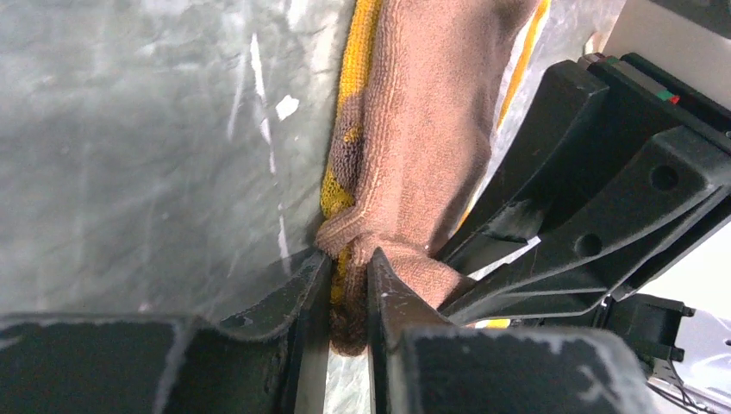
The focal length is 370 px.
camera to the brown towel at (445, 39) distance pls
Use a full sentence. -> In this image, the depth of the brown towel is roughly 155 mm.
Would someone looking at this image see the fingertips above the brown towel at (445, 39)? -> No.
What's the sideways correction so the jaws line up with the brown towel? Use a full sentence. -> Taken left-right from the claw, the brown towel is located 39 mm right.
